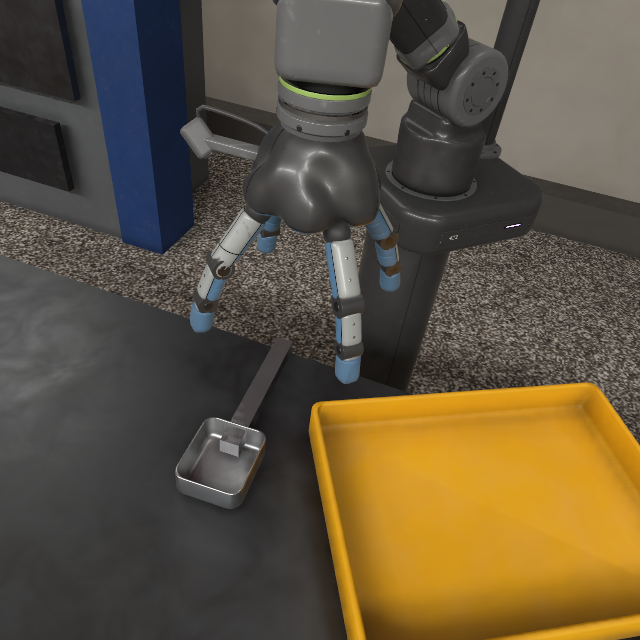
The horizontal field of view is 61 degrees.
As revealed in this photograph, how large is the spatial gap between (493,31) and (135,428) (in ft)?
8.009

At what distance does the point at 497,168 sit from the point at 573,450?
0.644m

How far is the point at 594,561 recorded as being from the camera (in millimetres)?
455

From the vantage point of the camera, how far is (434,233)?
0.888m

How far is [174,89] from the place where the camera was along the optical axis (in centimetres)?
185.2

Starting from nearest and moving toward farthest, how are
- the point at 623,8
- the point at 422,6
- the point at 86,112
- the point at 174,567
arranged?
the point at 174,567
the point at 422,6
the point at 86,112
the point at 623,8

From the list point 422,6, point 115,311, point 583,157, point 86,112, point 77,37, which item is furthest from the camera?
point 583,157

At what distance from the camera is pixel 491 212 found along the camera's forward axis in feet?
2.997

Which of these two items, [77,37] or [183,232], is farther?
[183,232]

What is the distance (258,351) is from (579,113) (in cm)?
237.9

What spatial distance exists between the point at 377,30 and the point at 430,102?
23.57 inches

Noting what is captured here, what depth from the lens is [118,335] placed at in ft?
1.972

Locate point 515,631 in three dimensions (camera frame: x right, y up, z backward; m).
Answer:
(0.146, -0.232, -0.408)

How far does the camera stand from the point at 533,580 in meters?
0.438

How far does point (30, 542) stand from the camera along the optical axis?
1.401ft

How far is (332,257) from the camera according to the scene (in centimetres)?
37.1

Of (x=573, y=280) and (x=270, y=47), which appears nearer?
(x=573, y=280)

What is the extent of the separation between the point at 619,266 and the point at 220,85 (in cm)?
217.4

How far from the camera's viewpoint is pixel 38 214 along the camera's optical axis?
87.93 inches

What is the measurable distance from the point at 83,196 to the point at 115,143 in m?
0.341

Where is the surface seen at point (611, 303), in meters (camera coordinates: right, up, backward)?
(1.156, 0.065, -2.168)

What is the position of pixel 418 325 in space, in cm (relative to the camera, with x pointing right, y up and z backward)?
(20.5, -1.1, -113.9)

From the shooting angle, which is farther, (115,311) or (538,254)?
(538,254)
